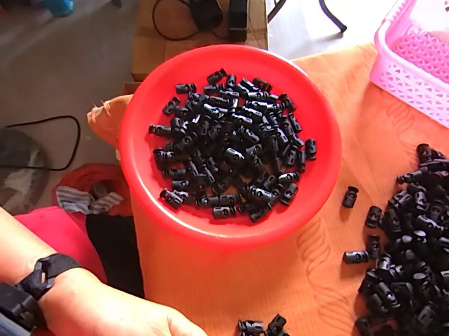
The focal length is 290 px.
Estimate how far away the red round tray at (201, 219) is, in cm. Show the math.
Endpoints: (118, 145), (340, 145)
Real size ≈ 28.2 cm
Size in pixels = 340 − 118 = 222 px
Distance from the camera = focal length × real size / size in pixels = 290 × 28.2 / 222 = 36.8 cm
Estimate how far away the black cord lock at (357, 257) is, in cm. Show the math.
Endpoints: (342, 258), (369, 256)
Real size ≈ 3.2 cm
Size in pixels = √((369 − 342)² + (258 − 256)²) = 27 px
Distance from the camera = focal length × real size / size in pixels = 290 × 3.2 / 27 = 34.4 cm
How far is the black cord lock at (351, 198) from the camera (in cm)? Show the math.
Endpoints: (354, 186), (346, 208)
Real size ≈ 2.9 cm
Size in pixels = √((354 − 346)² + (208 − 186)²) = 23 px
Distance from the camera = focal length × real size / size in pixels = 290 × 2.9 / 23 = 36.6 cm
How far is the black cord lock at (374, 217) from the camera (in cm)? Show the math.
Endpoints: (376, 206), (371, 228)
Real size ≈ 2.9 cm
Size in pixels = √((376 − 371)² + (228 − 206)²) = 23 px
Distance from the camera = focal length × real size / size in pixels = 290 × 2.9 / 23 = 36.6 cm
